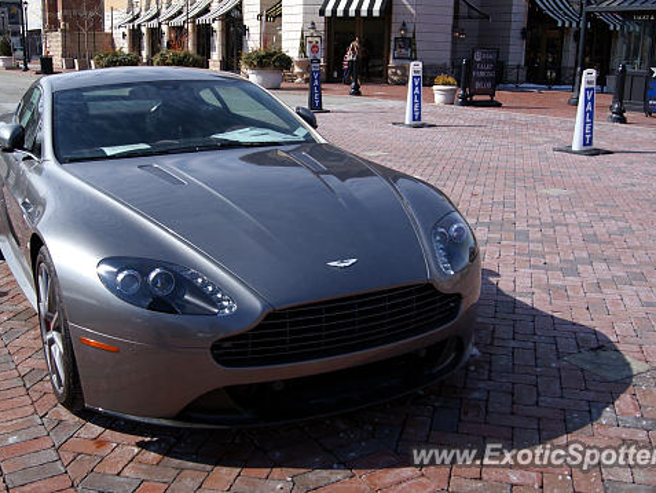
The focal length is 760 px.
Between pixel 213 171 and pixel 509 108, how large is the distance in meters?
17.8

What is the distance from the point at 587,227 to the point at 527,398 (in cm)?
381

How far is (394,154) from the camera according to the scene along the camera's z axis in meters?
11.5

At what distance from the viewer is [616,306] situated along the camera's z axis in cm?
496

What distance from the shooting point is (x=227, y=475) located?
298 cm

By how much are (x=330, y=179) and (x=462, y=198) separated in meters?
4.64

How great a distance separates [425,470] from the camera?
303 centimetres

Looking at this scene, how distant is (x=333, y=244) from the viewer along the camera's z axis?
3174 millimetres

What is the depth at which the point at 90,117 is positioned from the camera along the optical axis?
14.3 ft

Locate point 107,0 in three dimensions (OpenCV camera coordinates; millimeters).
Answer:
(-17079, -19056, 58081)

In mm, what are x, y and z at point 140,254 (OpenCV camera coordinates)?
(-752, 30, 3013)

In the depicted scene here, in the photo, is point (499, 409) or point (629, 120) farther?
point (629, 120)

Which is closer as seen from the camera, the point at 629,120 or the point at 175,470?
the point at 175,470

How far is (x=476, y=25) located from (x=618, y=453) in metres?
33.2

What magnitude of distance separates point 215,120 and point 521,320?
2243mm

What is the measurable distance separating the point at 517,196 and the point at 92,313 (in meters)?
6.38

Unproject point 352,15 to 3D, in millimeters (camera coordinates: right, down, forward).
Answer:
(993, -9284, 30488)

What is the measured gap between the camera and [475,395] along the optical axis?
366cm

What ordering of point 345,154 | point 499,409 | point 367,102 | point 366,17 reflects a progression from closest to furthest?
point 499,409, point 345,154, point 367,102, point 366,17

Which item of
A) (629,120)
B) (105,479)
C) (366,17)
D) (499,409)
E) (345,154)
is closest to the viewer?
(105,479)

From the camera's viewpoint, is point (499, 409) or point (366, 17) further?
point (366, 17)

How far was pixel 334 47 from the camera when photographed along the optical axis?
32.1 metres

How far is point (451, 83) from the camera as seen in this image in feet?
67.4
